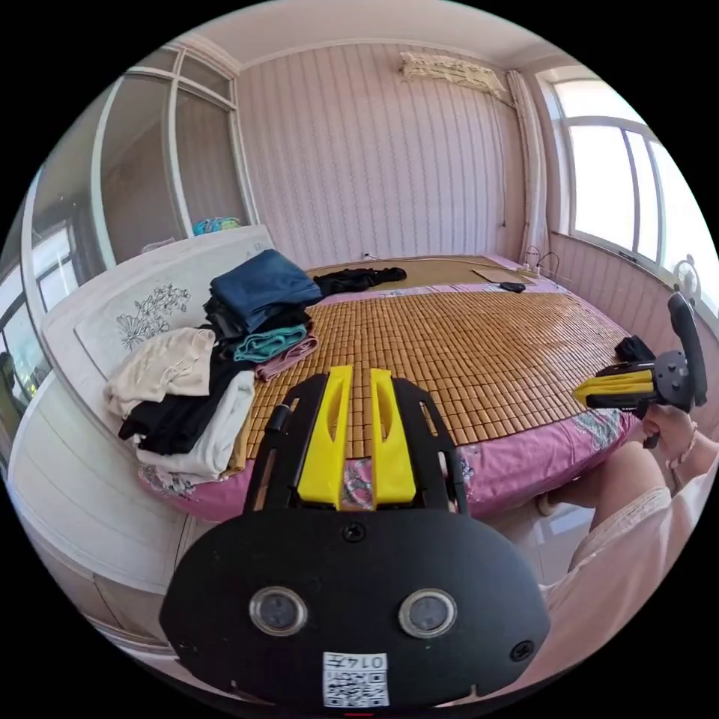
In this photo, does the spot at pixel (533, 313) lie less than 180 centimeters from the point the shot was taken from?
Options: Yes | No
Yes
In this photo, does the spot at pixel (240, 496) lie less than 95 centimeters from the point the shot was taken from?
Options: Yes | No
Yes
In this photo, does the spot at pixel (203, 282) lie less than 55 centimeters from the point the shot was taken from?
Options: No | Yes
No
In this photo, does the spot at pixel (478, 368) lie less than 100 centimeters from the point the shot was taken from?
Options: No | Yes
Yes
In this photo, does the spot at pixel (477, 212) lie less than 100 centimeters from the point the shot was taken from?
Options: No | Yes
No
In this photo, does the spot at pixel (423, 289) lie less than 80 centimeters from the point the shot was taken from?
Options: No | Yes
No
